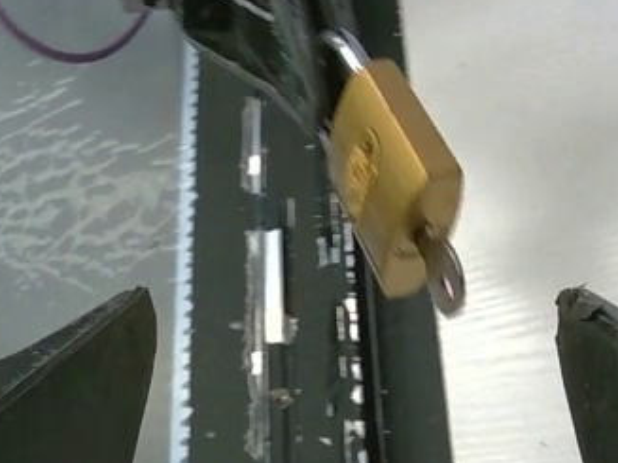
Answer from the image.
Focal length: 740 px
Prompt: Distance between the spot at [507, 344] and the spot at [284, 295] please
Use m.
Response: 0.136

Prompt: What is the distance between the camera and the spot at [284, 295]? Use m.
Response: 0.428

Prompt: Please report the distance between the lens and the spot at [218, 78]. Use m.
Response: 0.516

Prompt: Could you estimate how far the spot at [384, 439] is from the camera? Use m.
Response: 0.376

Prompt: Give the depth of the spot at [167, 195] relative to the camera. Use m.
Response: 0.506

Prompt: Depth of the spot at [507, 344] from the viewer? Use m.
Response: 0.348

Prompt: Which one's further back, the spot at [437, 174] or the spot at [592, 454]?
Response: spot at [437, 174]

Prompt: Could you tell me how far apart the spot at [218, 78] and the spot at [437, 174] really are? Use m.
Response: 0.381

